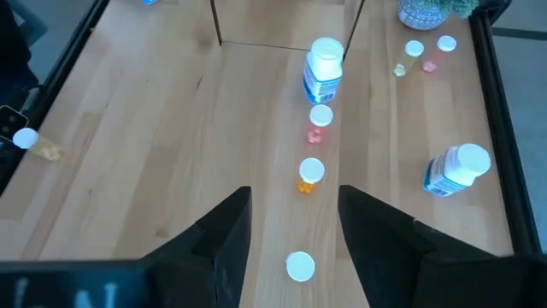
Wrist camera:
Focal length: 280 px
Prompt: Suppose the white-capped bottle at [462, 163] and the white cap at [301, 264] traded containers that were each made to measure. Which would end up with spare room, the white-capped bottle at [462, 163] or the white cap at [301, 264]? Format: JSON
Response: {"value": "the white cap"}

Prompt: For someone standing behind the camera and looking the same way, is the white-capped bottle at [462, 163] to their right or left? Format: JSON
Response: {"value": "right"}

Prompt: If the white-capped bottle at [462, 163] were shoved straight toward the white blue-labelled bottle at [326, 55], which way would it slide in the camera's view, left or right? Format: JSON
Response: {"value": "left"}

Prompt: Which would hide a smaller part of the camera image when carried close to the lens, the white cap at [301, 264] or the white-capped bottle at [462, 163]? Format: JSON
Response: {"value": "the white cap"}

